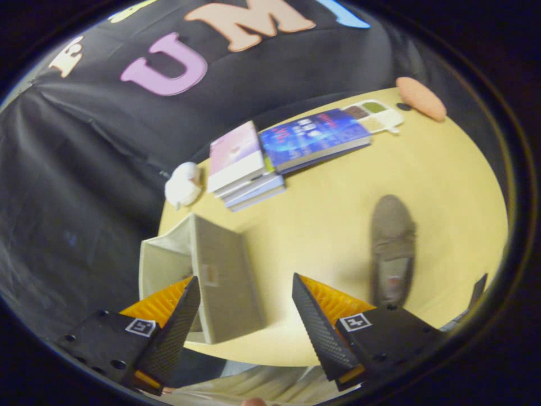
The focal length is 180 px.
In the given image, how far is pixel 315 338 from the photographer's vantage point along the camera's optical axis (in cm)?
7.7

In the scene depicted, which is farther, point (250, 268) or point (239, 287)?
point (250, 268)

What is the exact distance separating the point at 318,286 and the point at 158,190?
40.41 inches

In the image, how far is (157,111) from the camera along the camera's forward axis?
0.59 m

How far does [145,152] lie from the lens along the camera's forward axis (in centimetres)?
75.8

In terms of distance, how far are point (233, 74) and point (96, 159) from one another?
0.72 m

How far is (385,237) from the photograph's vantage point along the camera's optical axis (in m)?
0.24

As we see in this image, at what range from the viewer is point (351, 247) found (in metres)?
0.32

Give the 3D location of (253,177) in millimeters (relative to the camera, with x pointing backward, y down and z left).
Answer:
(-428, -68, 39)

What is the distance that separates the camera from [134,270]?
1.993ft

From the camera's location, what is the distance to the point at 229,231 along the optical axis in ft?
1.29

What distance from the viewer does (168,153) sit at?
0.81 metres

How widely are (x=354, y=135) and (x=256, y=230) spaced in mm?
361

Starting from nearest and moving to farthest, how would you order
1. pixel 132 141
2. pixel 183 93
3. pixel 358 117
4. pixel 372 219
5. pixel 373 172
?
pixel 372 219 < pixel 373 172 < pixel 358 117 < pixel 183 93 < pixel 132 141

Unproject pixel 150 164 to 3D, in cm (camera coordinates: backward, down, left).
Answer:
(-82.4, -24.9, 63.7)

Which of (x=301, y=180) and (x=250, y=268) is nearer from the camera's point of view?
(x=250, y=268)

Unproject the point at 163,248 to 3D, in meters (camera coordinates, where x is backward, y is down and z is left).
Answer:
(-0.394, 0.132, 0.264)

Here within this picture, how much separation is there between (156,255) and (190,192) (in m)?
0.28

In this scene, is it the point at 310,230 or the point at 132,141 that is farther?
the point at 132,141

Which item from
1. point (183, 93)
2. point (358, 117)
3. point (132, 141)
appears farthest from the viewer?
point (132, 141)

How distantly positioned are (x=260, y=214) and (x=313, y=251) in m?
0.17

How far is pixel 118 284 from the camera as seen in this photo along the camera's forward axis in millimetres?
500

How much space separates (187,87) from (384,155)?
0.71m
